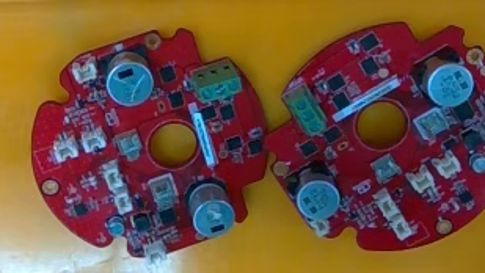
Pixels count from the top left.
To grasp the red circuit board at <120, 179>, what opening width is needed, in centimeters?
9
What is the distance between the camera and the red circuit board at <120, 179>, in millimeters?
238
